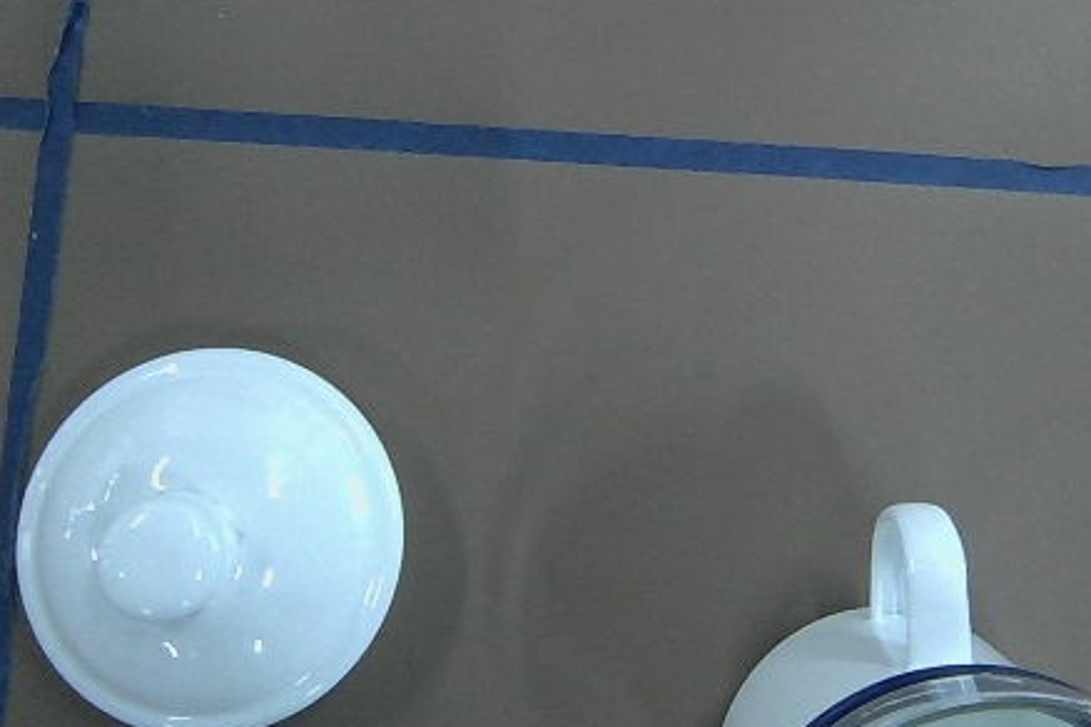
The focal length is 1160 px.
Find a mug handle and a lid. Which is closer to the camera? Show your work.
Mug handle: pixel (917, 553), depth: about 27.1 cm
Lid: pixel (210, 521), depth: about 31.9 cm
Depths: 27.1 < 31.9
Closer: mug handle
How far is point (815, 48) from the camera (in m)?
0.358
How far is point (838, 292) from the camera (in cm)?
35.0
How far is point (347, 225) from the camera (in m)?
0.348
